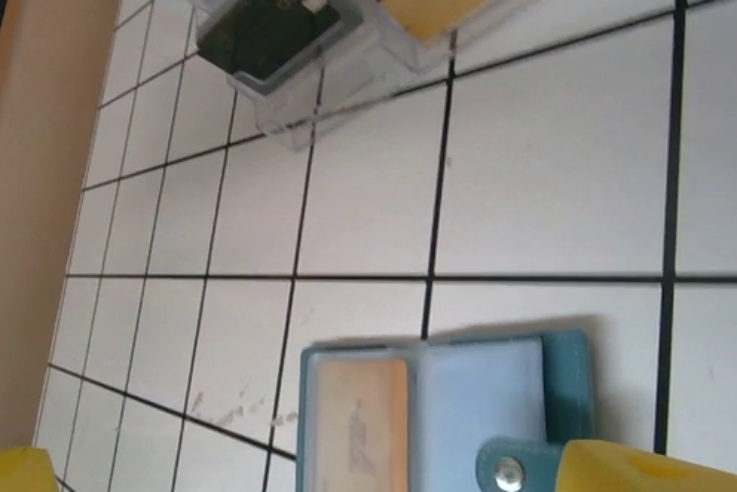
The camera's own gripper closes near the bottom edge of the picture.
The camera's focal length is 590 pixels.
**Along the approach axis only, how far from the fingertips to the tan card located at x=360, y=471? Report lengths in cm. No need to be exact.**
roughly 13 cm

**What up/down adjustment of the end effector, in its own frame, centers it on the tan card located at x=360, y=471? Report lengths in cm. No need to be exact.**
down by 13 cm

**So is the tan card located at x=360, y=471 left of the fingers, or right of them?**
right

